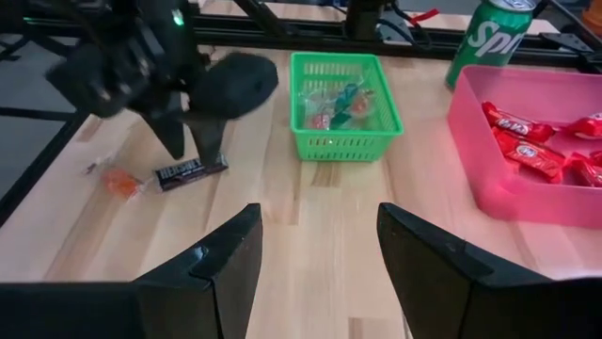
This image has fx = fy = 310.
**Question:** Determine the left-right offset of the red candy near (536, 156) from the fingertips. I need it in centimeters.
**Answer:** 25.6 centimeters right

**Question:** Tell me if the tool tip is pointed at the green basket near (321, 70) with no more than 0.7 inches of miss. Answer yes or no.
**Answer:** No

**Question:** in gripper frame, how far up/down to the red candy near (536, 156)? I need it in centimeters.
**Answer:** 5.3 centimeters down

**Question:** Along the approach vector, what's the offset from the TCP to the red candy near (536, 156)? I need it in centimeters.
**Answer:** 22.8 centimeters

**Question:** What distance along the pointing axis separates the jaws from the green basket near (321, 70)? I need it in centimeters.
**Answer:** 32.9 centimeters

